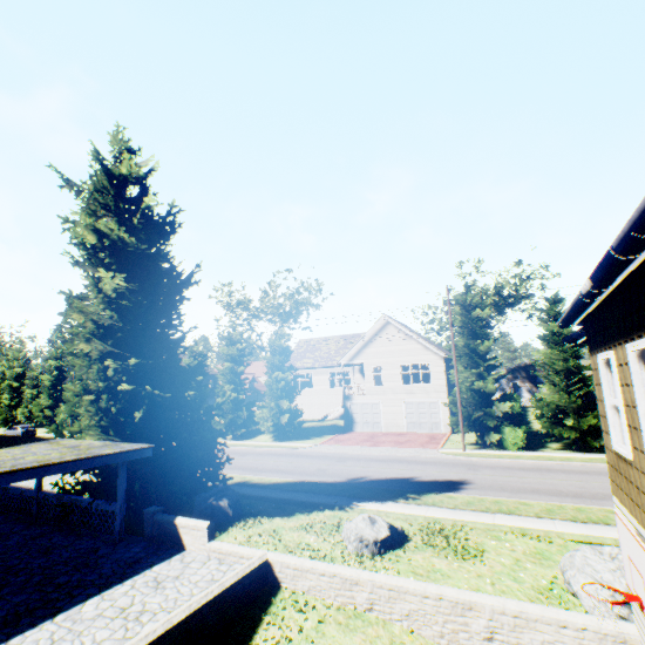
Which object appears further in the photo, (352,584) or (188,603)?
(352,584)

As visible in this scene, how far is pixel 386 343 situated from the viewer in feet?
123

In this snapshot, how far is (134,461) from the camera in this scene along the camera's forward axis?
14.8 m

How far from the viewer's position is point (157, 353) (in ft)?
45.8

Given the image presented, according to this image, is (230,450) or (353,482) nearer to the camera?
(353,482)

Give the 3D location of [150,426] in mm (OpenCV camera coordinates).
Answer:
(-6929, 4202, 14783)

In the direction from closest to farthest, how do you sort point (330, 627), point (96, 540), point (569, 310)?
1. point (569, 310)
2. point (330, 627)
3. point (96, 540)

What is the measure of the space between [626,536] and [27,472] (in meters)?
12.6

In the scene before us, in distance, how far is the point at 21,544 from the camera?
11911mm

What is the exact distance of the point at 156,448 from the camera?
17065 millimetres

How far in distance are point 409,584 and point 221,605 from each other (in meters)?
4.26

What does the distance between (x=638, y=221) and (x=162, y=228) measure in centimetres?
1518

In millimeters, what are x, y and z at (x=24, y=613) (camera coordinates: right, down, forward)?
(-6619, 6467, 8012)

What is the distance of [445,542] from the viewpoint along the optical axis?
1153 cm

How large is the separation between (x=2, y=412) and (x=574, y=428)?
74.7 m

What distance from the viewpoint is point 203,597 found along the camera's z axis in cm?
798

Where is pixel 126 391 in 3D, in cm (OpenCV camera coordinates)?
(-713, 251, 1328)

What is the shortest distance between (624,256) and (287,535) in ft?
40.3

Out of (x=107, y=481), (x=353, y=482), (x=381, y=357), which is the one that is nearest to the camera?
(x=107, y=481)

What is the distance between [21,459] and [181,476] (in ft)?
18.7

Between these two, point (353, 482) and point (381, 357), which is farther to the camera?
point (381, 357)

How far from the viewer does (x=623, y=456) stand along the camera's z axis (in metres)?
6.14

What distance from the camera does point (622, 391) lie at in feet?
18.8
